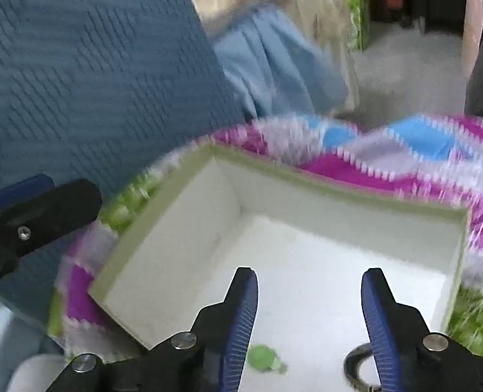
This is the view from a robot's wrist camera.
In terms of distance to the camera, which is greater: point (469, 36) or point (237, 330)? -> point (469, 36)
How far from the camera would you say point (23, 260) is in cm? -> approximately 24.4 centimeters
need distance point (23, 260) to point (81, 20)
In cm, please. -> approximately 20.6 centimeters
Could you work out the distance between point (176, 291) and point (422, 282) in cm? -> approximately 23.8 centimeters
Please tell me the depth of point (422, 282) as seen from the camera. In cm, please. -> approximately 27.0 centimeters
